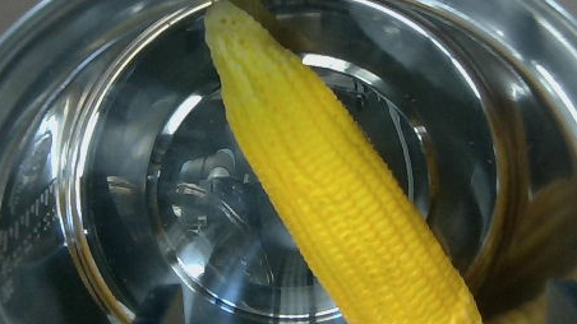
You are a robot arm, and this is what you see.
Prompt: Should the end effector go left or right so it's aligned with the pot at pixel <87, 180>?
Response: left

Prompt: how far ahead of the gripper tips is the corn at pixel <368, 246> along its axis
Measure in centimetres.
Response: 6.2

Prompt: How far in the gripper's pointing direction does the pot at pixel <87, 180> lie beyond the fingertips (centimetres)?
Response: 9.6

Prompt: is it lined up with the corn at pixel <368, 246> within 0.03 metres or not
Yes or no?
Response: yes

